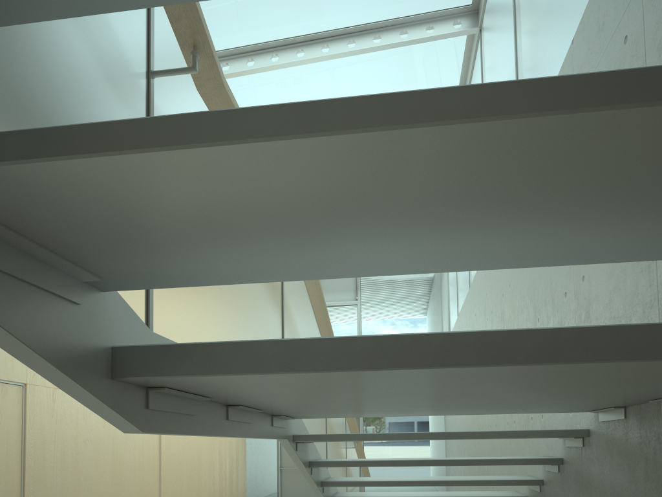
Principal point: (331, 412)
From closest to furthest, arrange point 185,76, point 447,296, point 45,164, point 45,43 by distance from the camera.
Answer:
1. point 45,164
2. point 45,43
3. point 185,76
4. point 447,296

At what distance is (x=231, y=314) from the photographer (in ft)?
6.59

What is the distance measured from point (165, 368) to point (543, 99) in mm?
825

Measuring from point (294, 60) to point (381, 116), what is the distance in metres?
6.97

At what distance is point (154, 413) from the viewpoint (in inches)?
52.0

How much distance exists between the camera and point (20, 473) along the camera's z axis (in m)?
5.48

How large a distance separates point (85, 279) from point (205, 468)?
384 inches

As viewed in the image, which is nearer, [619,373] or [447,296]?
[619,373]

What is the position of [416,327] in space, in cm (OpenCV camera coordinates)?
(199, -201, 1286)

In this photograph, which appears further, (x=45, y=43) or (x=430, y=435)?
(x=430, y=435)

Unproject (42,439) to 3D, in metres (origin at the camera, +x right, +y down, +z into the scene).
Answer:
(-3.04, 0.28, 5.79)

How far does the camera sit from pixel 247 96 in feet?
24.1

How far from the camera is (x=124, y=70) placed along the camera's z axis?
126 centimetres

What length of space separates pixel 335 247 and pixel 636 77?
1.51 ft

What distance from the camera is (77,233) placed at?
2.65 ft

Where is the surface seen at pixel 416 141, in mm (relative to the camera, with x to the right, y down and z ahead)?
(89, -284, 575)

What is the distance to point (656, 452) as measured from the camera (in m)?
2.02

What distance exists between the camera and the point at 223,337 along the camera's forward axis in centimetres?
191

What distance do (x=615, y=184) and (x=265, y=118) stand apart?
0.43 m

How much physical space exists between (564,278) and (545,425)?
97cm

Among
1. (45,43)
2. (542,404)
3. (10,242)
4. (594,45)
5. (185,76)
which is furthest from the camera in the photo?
(594,45)

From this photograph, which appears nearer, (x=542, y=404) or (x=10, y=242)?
(x=10, y=242)

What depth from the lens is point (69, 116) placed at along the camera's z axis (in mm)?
1044
